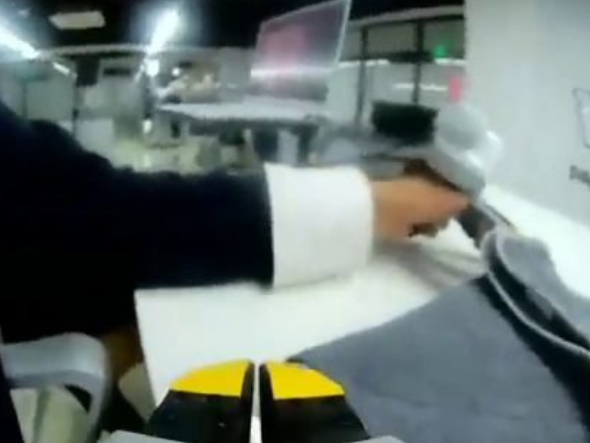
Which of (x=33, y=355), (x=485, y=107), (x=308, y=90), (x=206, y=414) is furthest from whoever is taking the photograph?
(x=485, y=107)

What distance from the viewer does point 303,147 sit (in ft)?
2.48

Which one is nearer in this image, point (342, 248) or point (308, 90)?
point (342, 248)

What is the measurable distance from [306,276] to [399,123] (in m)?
3.23

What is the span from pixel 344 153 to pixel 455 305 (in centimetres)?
215.3

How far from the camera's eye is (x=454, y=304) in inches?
7.92

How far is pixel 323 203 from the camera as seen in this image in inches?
9.94

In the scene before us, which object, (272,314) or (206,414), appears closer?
(206,414)

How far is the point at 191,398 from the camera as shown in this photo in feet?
0.25

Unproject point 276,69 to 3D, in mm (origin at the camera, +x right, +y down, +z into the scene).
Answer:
(-33, -357, 671)

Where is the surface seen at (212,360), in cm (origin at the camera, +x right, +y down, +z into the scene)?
(-4.6, 8.2, 16.5)

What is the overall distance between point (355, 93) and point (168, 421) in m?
4.62

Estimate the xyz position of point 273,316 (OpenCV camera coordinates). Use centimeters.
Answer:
(-1.4, 6.8, 21.6)

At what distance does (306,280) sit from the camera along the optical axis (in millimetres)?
259

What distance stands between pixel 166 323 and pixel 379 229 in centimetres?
20.8

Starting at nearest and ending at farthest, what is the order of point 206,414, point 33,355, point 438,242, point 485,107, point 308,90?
point 206,414 < point 33,355 < point 438,242 < point 308,90 < point 485,107

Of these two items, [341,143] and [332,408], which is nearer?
[332,408]

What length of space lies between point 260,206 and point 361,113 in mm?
4316

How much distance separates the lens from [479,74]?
2149 millimetres

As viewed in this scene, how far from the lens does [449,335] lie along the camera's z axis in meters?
0.17

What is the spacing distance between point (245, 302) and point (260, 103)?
61.8 centimetres

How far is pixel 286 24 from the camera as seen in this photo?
0.65 m

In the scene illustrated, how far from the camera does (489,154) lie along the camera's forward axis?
10.02 inches
